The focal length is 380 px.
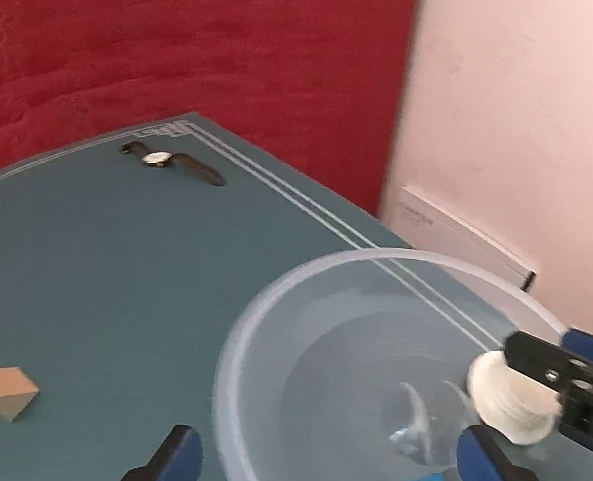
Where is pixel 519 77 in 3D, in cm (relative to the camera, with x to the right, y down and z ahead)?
(42.9, -35.8, 63.0)

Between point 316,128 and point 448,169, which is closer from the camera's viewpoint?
point 316,128

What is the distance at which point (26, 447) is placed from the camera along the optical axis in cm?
14.4

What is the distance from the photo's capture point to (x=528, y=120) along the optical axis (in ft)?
2.112

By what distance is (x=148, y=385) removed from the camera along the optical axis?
0.187 metres

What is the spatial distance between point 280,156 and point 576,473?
2.323 ft

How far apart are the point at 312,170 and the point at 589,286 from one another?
631 mm

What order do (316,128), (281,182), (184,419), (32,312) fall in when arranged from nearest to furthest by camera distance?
(184,419) < (32,312) < (281,182) < (316,128)

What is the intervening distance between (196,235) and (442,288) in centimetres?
19.6

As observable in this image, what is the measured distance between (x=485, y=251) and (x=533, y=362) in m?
0.720

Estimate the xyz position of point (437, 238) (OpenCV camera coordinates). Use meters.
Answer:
(0.345, -0.015, 0.900)

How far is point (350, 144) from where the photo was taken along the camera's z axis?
85.5cm

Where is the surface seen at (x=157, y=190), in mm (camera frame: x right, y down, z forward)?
(-141, -56, 373)

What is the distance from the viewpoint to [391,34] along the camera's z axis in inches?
29.60

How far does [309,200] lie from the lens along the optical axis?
37.1 cm

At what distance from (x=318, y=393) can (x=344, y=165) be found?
2.420ft

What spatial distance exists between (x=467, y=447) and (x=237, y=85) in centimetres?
65.4

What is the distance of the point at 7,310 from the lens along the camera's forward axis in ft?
0.734

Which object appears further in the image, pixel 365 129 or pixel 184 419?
pixel 365 129

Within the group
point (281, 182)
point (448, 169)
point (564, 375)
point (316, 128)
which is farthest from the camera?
point (448, 169)

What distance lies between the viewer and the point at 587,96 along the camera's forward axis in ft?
1.709

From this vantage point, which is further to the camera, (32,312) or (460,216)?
(460,216)

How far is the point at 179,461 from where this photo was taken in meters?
0.082
